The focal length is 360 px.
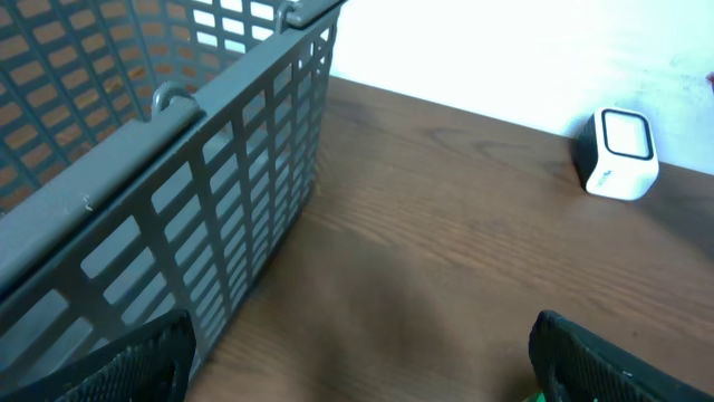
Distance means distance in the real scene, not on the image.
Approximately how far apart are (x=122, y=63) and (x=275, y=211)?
27.1 cm

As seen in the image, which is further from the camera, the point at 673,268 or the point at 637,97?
the point at 637,97

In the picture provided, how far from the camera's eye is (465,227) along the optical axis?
472 millimetres

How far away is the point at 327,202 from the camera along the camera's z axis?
474mm

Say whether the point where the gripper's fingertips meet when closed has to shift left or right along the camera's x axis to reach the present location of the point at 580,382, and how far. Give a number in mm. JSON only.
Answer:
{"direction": "right", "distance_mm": 48}

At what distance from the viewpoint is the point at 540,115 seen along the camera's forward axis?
24.57 inches

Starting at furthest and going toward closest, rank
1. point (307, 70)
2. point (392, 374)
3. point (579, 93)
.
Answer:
point (579, 93) > point (392, 374) > point (307, 70)

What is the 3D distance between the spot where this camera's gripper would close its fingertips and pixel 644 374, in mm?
60

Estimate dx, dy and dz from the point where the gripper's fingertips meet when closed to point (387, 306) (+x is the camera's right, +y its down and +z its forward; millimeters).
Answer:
(30, 78, 291)

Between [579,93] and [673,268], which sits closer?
[673,268]

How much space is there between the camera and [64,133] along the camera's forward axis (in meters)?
0.38

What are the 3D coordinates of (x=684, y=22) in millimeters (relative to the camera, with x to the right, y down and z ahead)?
(435, -240, 482)

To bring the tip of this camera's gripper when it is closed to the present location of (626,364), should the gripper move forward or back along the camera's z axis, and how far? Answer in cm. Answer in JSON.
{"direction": "back", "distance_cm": 3.0}

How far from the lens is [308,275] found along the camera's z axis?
15.82 inches

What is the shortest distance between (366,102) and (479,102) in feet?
0.65

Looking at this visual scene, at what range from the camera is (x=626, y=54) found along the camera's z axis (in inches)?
20.63

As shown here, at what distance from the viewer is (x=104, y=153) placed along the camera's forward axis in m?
0.11

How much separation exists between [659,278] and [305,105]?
482 millimetres

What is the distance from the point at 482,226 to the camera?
1.562ft

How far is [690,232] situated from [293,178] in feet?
1.83

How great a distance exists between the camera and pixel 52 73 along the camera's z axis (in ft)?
1.14

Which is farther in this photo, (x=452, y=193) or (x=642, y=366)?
(x=452, y=193)

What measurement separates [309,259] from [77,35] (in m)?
0.33

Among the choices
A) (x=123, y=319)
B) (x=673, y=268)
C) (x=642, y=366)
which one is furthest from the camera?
(x=673, y=268)

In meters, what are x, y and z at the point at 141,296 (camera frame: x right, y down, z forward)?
(-0.108, 0.047, 0.177)

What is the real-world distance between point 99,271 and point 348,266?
0.29 metres

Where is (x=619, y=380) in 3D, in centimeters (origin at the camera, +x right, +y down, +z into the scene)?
(4.6, 3.2, 6.3)
